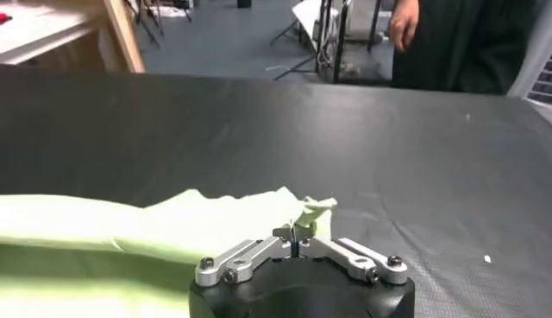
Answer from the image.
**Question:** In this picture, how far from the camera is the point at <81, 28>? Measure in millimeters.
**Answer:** Looks like 969 millimeters.

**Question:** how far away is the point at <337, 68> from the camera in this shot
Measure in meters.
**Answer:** The camera is 2.153 meters from the point at <337, 68>.

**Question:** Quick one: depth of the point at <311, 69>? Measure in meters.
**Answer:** It's roughly 2.621 meters from the lens.

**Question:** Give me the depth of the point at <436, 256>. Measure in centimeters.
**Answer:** Maybe 26.2 centimeters.

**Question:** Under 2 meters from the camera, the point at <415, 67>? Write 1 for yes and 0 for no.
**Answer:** 1

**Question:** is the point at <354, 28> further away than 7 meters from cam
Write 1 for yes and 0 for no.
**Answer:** 0

